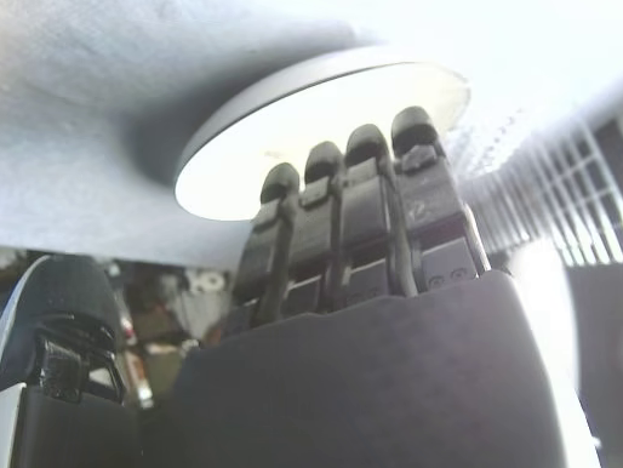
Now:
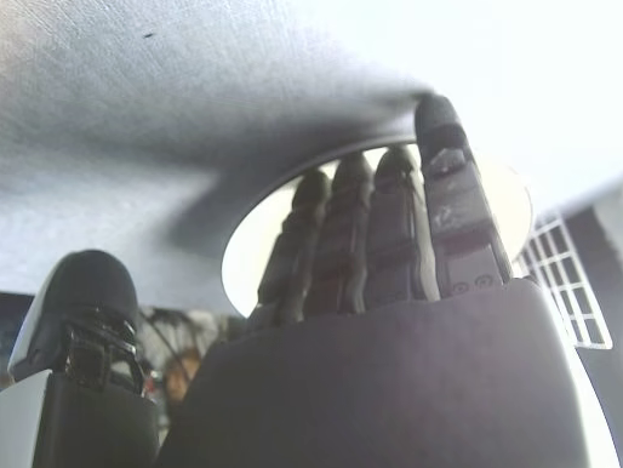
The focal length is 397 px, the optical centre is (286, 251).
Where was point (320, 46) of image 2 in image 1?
out of view
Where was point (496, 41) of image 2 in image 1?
out of view
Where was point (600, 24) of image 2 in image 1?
out of view
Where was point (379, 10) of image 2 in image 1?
out of view
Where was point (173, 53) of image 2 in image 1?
out of view
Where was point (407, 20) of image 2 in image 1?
out of view
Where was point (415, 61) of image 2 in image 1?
out of view
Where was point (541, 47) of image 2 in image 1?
out of view
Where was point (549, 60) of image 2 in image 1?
out of view
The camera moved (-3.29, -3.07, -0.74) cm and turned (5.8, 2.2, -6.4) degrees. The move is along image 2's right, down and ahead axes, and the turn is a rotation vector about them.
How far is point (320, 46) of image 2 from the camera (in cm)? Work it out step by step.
In image 1: out of view, so can't triangulate
Estimated depth ≈ 12.7 cm
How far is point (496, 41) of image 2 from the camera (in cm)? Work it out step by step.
In image 1: out of view, so can't triangulate
Estimated depth ≈ 14.2 cm
